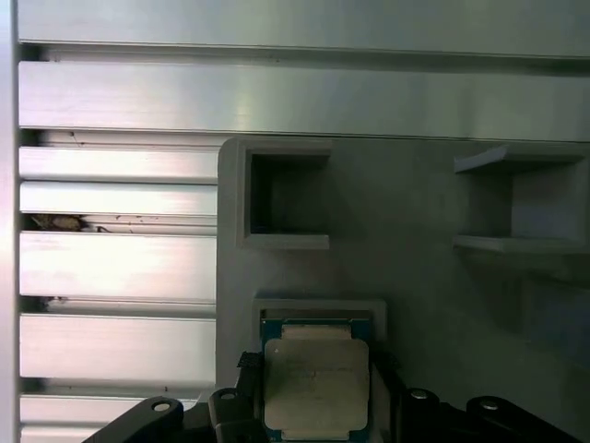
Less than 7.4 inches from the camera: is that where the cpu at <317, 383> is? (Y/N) Y.
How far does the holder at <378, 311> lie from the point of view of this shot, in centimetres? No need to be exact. 16 centimetres.
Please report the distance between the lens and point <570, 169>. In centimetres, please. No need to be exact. 13 centimetres.
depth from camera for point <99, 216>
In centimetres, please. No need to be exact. 17 centimetres.
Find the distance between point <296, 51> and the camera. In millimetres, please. 170 millimetres.
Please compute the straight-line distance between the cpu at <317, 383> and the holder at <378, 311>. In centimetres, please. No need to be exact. 4 centimetres.
